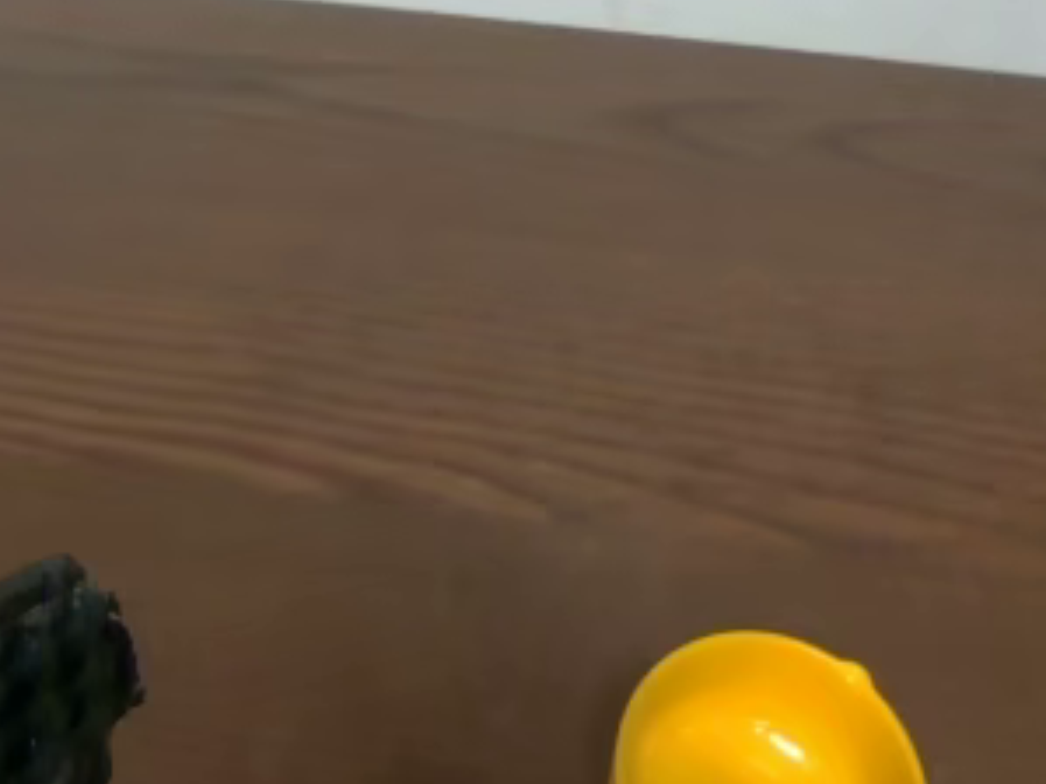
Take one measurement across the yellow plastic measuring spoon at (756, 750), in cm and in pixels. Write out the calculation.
Actual size ~ 6.2 cm
Opposite edges: (617, 750), (914, 750)
Size in pixels = 914 - 617 = 297 px
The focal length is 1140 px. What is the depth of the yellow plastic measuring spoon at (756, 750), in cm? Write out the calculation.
Depth = focal length * actual size / size in pixels = 1140 * 6.2 / 297 = 23.8 cm
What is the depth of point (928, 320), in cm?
41.5
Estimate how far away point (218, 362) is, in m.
0.36
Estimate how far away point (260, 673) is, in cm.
26.9
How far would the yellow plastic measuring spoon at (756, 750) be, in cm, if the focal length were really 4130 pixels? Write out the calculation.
Depth = focal length * actual size / size in pixels = 4130 * 6.2 / 297 = 86.2 cm
